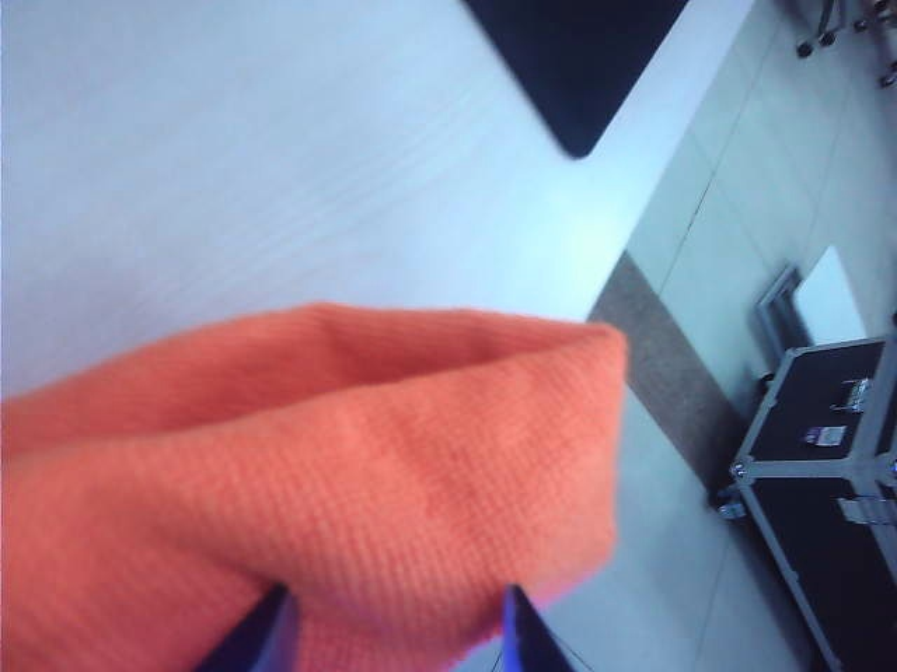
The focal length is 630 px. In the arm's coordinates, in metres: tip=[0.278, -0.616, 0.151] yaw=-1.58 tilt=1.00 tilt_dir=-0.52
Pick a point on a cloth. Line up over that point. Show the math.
Cloth: pixel (394, 465)
Spot straight below the gripper: (398, 592)
Offset right in the image ≈ -0.006 m
Offset up in the image ≈ 0.017 m
Image right, in the arm's axes = (cos(yaw), sin(yaw)) = (cos(-1.58), sin(-1.58)) = (-0.009, -1.000)
Image up, in the arm's axes = (-sin(yaw), cos(yaw)) = (1.000, -0.009)
Move = offset right × image right + offset up × image up = -0.006 × (-0.009, -1.000) + 0.017 × (1.000, -0.009) = (0.017, 0.006) m
New position = tip + move = (0.278, -0.616) + (0.017, 0.006) = (0.295, -0.610) m
Length of the move = √(0.017² + 0.006²) = 0.018 m
Lined up before moving (within 0.02 m)? 0.018 < 0.02, so yes
